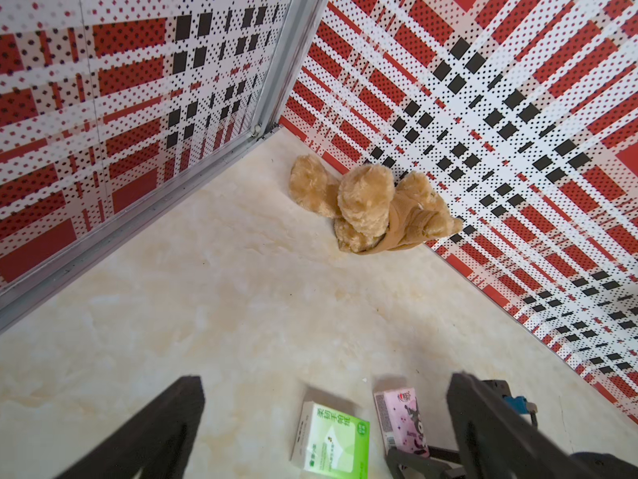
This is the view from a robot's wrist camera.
the green packet at column 329, row 453 forward offset from fingertips along the gripper's axis	8.3cm.
axial distance tip to the pink rectangular tissue packet at column 398, row 418	13.1cm.
left or right from the gripper to the pink rectangular tissue packet at column 398, row 418	Right.
pre-approach gripper alignment for the green packet at column 329, row 453	Right 0.6cm; down 21.1cm.
Image up/down needed from the tool axis for the pink rectangular tissue packet at column 398, row 418	Down.
